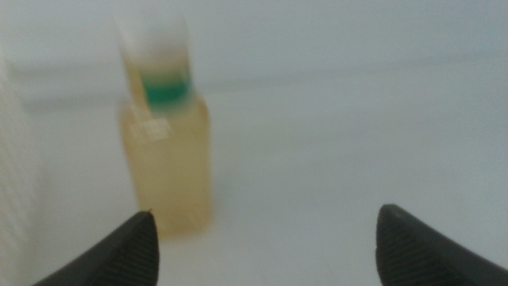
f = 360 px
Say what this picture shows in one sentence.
A blurry yellowish bottle-like object with a green band and a pale top stands on a light surface, with two dark gripper fingers in the foreground.
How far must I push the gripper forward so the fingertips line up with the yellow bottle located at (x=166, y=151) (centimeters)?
Roughly 12.7 cm
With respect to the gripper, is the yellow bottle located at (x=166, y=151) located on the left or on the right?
Left
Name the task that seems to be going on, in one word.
Grasping
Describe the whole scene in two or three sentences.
The view is blurry and shows a pale, bluish-grey surface with a yellowish, bottle-like object standing towards the left. It has a green band below a pale top, and part of something cream-coloured shows at the left edge. Two dark gripper fingers reach in from the bottom corners.
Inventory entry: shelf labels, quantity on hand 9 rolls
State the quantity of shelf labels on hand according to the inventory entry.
9 rolls
